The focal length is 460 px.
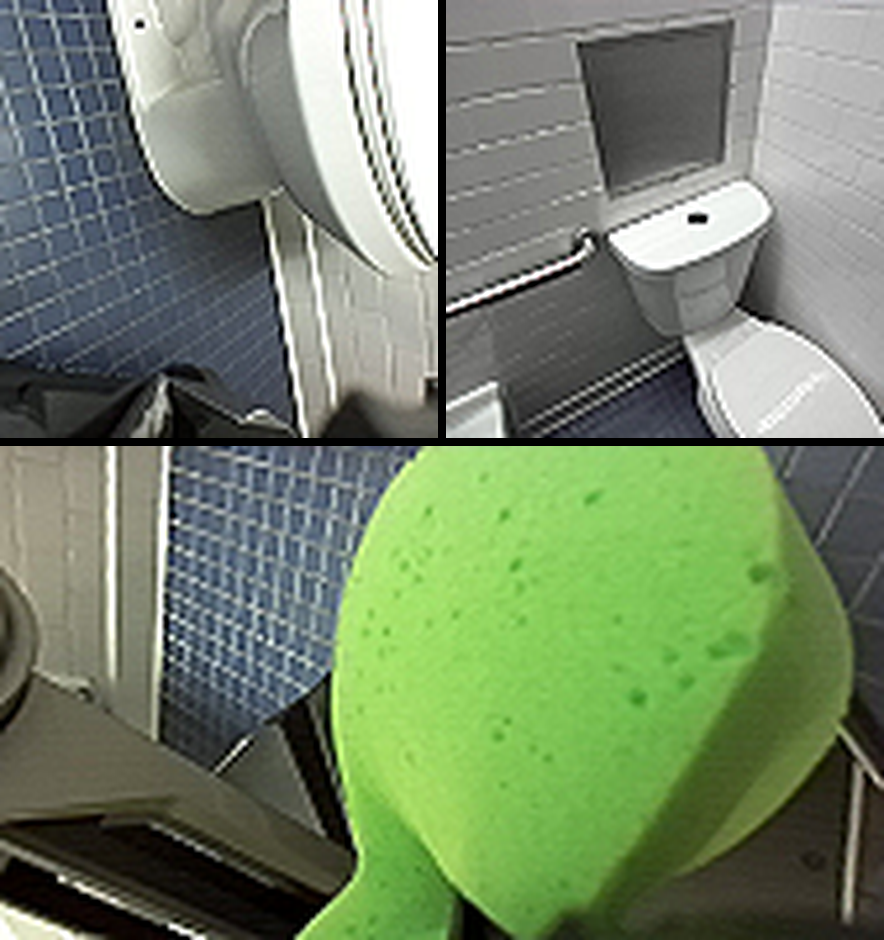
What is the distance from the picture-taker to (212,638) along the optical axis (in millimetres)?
988

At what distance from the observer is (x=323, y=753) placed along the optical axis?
1.723 ft

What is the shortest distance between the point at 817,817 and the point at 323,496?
2.432 ft

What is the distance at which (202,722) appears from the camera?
107.0cm

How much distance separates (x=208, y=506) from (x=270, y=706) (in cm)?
41.8

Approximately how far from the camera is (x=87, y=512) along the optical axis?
0.894m

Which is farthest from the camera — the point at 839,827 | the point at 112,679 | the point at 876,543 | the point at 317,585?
the point at 112,679

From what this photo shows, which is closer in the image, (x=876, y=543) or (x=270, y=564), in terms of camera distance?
(x=876, y=543)

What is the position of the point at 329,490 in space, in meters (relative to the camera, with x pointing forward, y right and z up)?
(0.737, -0.162, 0.332)

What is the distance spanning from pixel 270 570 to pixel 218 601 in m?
0.182

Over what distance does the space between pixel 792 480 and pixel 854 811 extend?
368 mm

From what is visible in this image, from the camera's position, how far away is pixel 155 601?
3.476ft

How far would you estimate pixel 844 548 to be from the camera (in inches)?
17.26

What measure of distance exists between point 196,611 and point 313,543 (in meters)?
0.387

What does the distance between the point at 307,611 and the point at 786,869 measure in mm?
741

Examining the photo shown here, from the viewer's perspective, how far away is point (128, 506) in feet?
3.094

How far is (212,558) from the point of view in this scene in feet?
3.072

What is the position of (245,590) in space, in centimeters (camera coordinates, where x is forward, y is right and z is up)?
(90.0, -36.2, 21.0)

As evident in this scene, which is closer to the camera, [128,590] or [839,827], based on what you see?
[839,827]

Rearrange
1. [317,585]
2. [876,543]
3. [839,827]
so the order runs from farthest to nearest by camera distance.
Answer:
[317,585] > [876,543] > [839,827]

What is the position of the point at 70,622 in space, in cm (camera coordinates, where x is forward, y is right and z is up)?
(94.5, -74.2, 15.6)

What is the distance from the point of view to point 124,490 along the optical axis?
92.4 cm

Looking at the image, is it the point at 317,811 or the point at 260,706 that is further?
the point at 260,706
